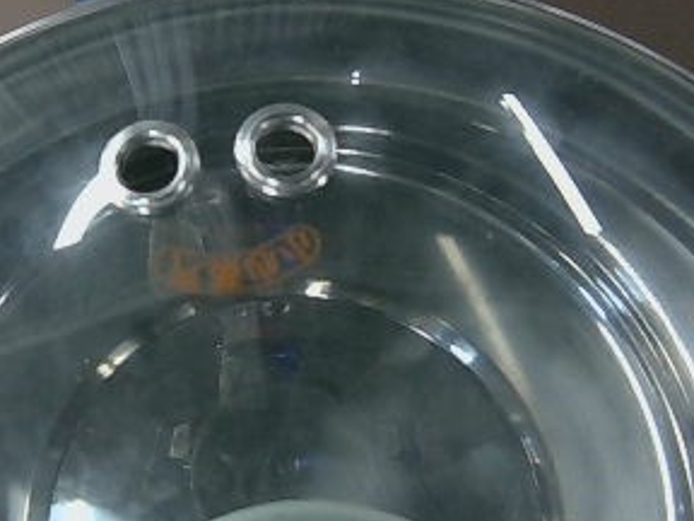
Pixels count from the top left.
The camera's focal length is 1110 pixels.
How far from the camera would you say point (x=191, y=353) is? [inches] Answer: Around 10.6 in
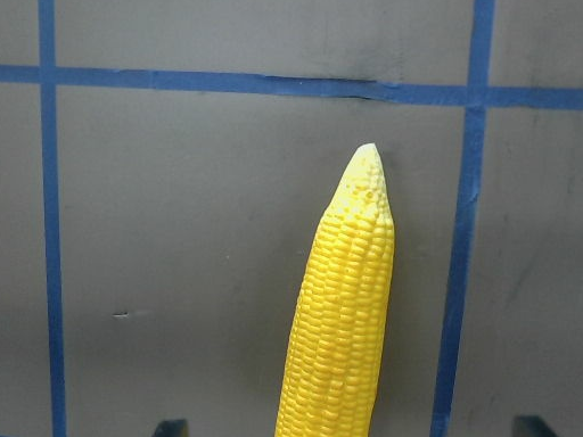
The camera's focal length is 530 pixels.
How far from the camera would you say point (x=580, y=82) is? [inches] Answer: Around 10.0 in
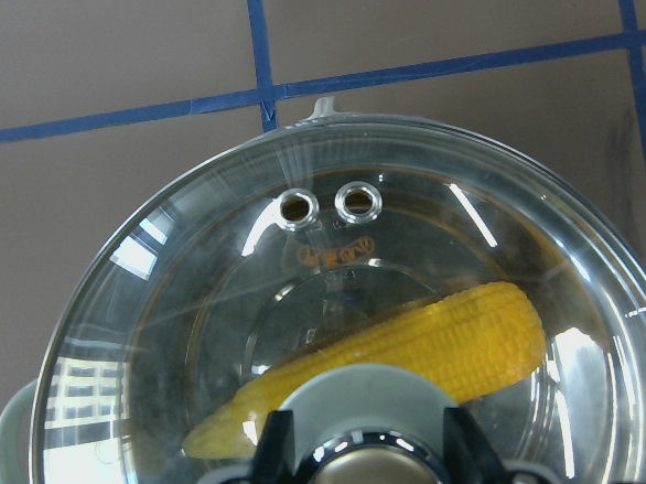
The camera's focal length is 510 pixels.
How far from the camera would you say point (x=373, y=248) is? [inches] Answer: Around 10.8 in
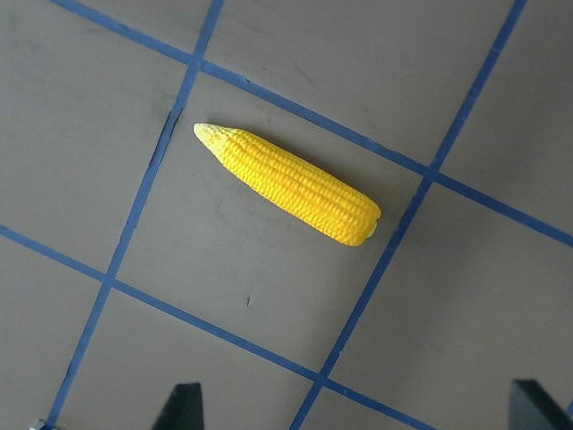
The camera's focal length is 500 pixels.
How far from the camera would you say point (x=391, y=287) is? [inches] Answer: Around 19.3 in
